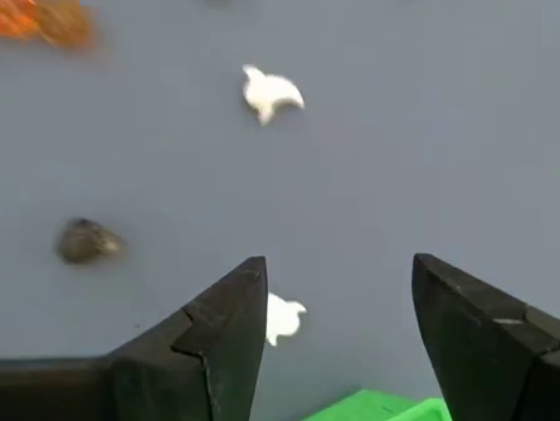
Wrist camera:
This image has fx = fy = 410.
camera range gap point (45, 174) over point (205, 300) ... 107 millimetres
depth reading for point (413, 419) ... 161 millimetres
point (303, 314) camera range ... 209 millimetres
